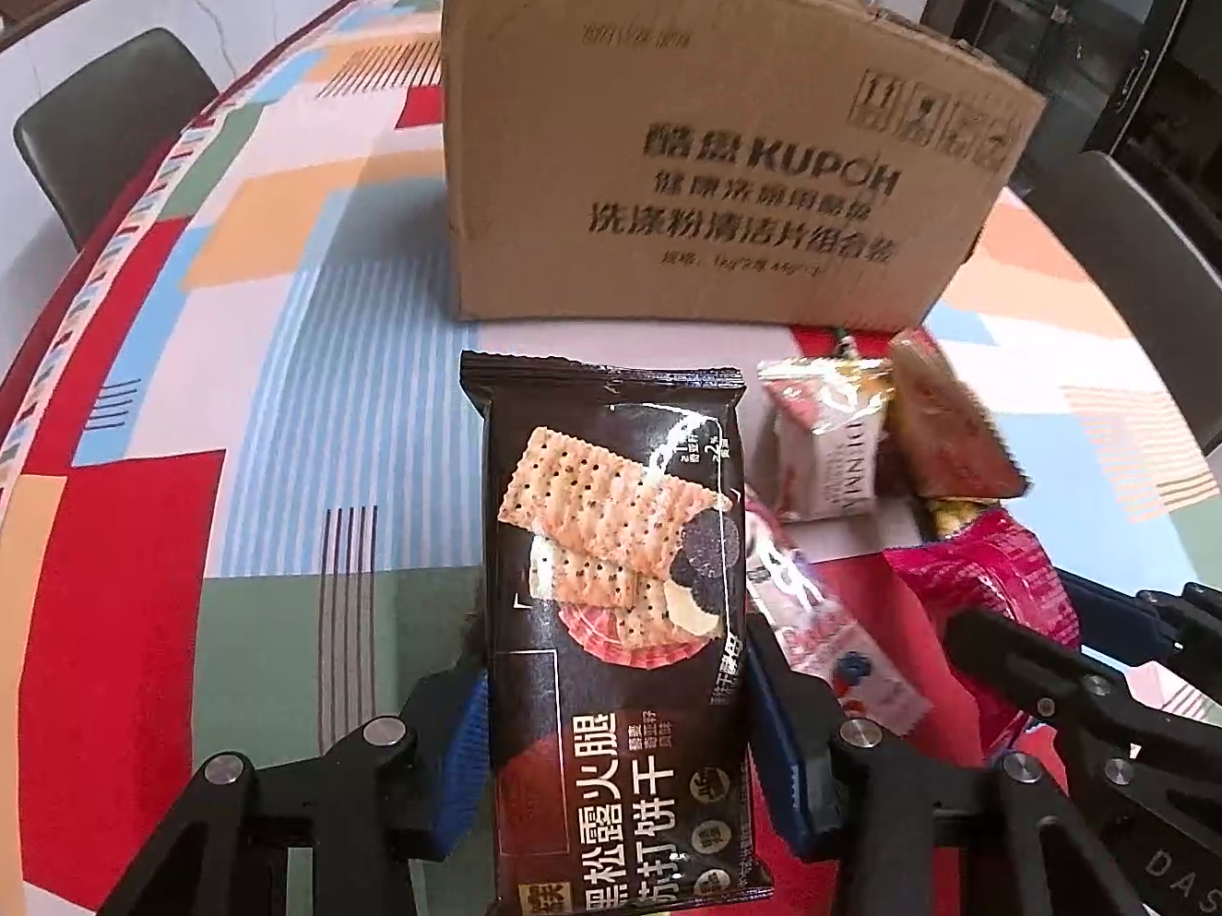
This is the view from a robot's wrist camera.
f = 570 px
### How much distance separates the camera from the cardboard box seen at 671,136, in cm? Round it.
16 centimeters

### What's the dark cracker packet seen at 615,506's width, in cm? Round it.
5 centimeters

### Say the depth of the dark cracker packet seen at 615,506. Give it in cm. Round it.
11 centimeters

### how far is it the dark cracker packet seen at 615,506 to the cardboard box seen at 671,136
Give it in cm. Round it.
13 centimeters

